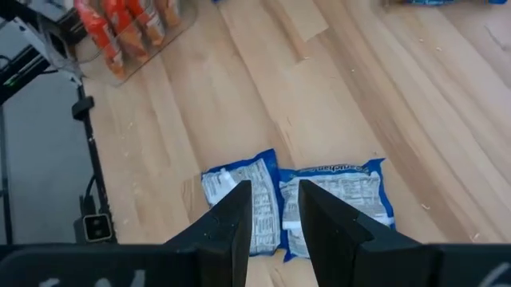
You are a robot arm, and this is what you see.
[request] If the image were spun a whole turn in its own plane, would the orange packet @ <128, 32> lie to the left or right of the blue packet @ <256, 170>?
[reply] left
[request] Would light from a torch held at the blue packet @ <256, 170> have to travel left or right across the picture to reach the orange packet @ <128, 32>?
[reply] left
